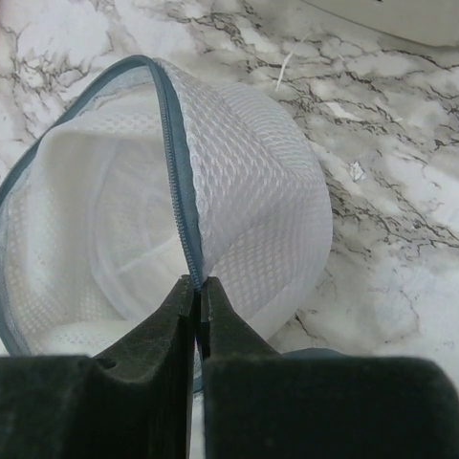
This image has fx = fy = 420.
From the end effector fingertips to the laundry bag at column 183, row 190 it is 1.4 inches.
